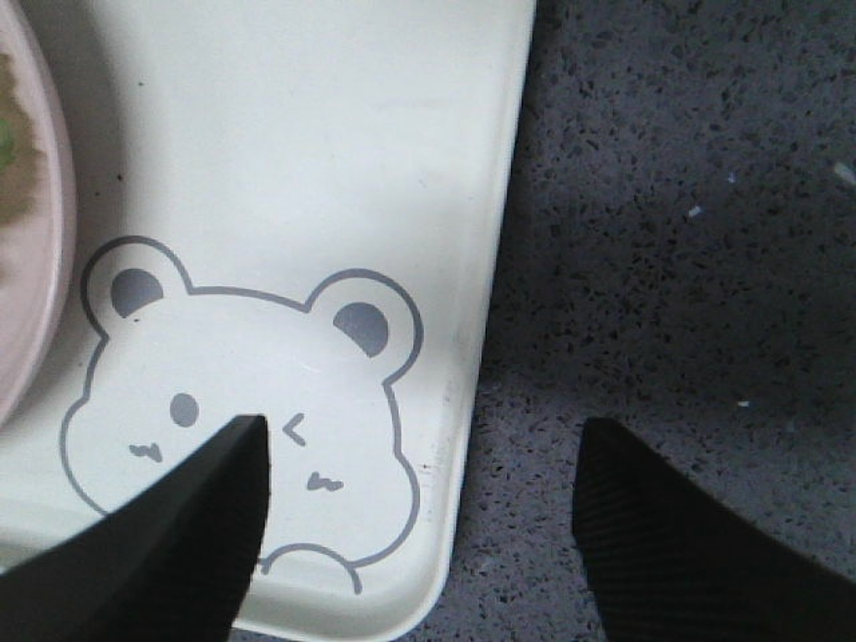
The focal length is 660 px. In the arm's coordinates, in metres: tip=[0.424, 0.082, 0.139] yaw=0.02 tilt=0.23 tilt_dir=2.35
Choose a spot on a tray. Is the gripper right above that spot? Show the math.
Tray: at (292, 163)
Where the gripper would land: (461, 360)
Error right in the image ≈ -0.050 m
Error up in the image ≈ 0.053 m
Image right, in the arm's axes = (cos(yaw), sin(yaw)) = (cos(0.02), sin(0.02)) = (1.000, 0.020)
Image up, in the arm's axes = (-sin(yaw), cos(yaw)) = (-0.020, 1.000)
Move = error right * image right + error up * image up = -0.050 * (1.000, 0.020) + 0.053 * (-0.020, 1.000) = (-0.051, 0.052) m
Target = tip + move = (0.424, 0.082) + (-0.051, 0.052) = (0.373, 0.134) m
Length of the move = sqrt((-0.051)^2 + 0.052^2) = 0.073 m
Lined up (within 0.02 m)? 0.073 >= 0.02, so no
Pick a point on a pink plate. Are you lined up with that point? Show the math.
Pink plate: at (36, 217)
Where the gripper would land: (461, 360)
Error right in the image ≈ -0.129 m
Error up in the image ≈ 0.036 m
Image right, in the arm's axes = (cos(yaw), sin(yaw)) = (cos(0.02), sin(0.02)) = (1.000, 0.020)
Image up, in the arm's axes = (-sin(yaw), cos(yaw)) = (-0.020, 1.000)
Move = error right * image right + error up * image up = -0.129 * (1.000, 0.020) + 0.036 * (-0.020, 1.000) = (-0.130, 0.033) m
Target = tip + move = (0.424, 0.082) + (-0.130, 0.033) = (0.294, 0.115) m
Length of the move = sqrt((-0.130)^2 + 0.033^2) = 0.134 m
Lined up (within 0.02 m)? 0.134 >= 0.02, so no
